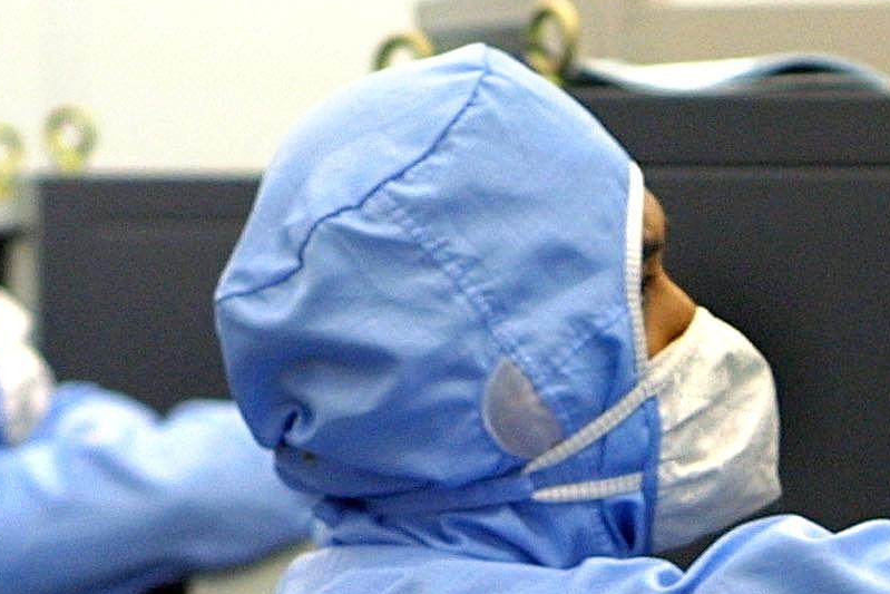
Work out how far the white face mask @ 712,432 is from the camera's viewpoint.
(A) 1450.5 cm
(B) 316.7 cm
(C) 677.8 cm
(B) 316.7 cm
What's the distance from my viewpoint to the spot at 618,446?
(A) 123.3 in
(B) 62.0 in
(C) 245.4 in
(A) 123.3 in
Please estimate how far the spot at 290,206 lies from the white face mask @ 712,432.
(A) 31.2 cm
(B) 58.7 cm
(A) 31.2 cm
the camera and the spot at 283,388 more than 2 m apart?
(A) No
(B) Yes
(B) Yes
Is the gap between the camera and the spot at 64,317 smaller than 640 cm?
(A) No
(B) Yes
(B) Yes
